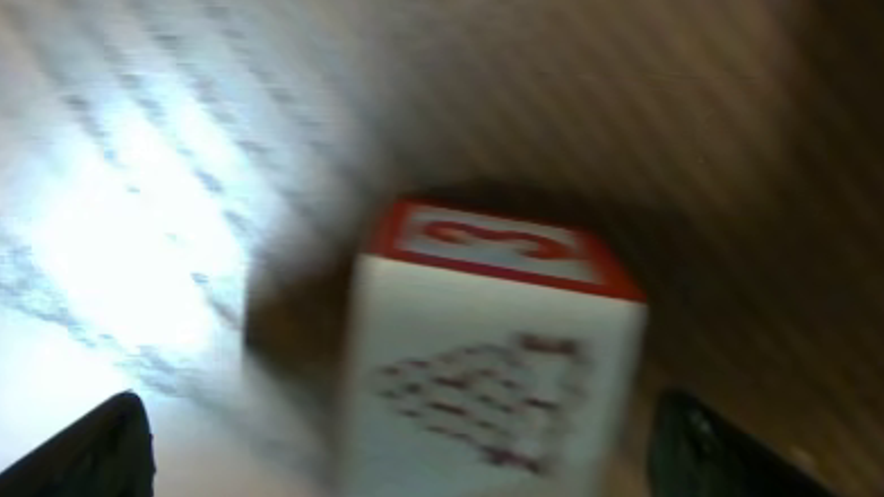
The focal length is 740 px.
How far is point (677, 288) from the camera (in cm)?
10.6
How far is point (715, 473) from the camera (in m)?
0.08
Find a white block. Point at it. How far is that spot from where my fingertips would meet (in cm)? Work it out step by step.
Where the fingertips would meet: at (385, 456), depth ≈ 9.5 cm
White block: at (496, 299), depth ≈ 7.9 cm
Ahead = object depth − fingertip depth = 7.9 − 9.5 = -1.6 cm
Right of the fingertips ≈ 1.2 cm
Down from the fingertips ≈ -2.3 cm
Total distance = √(ahead² + right² + down²) = √((-1.6)² + 1.2² + (-2.3)²) = 3.0 cm
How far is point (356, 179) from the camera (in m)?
0.11
